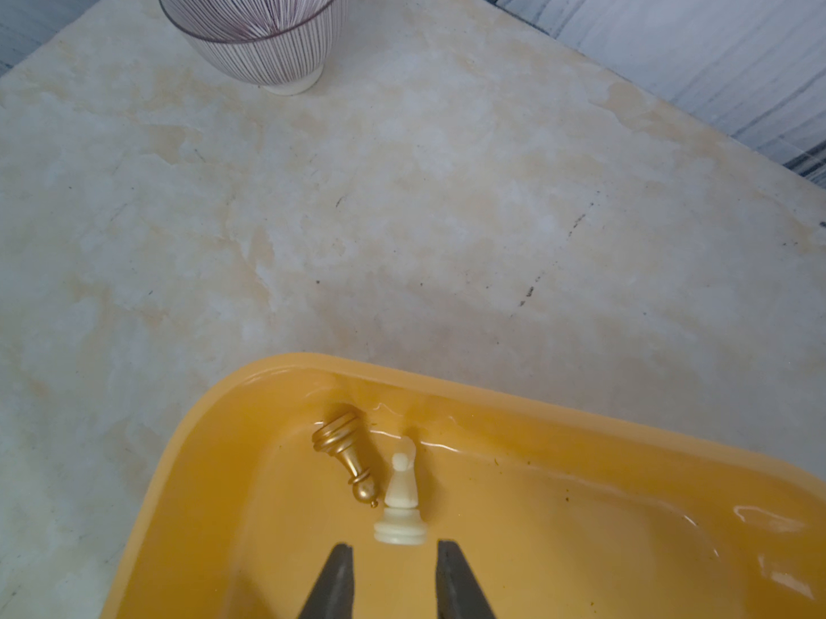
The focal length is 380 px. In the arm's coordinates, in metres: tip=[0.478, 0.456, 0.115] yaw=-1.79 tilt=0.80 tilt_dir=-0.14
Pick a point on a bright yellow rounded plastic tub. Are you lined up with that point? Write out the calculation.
Bright yellow rounded plastic tub: pixel (639, 537)
Going straight down, the gripper lands at: (413, 513)
Error right in the image ≈ 0.102 m
Error up in the image ≈ -0.010 m
Image right, in the arm's axes = (cos(yaw), sin(yaw)) = (cos(-1.79), sin(-1.79)) = (-0.217, -0.976)
Image up, in the arm's axes = (-sin(yaw), cos(yaw)) = (0.976, -0.217)
Move = error right · image right + error up · image up = 0.102 · (-0.217, -0.976) + (-0.010) · (0.976, -0.217) = (-0.032, -0.097) m
Goal = tip + move = (0.478, 0.456) + (-0.032, -0.097) = (0.446, 0.359) m
Distance to move = √((-0.032)² + (-0.097)²) = 0.102 m
Lined up (within 0.02 m)? 0.102 ≥ 0.02, so no
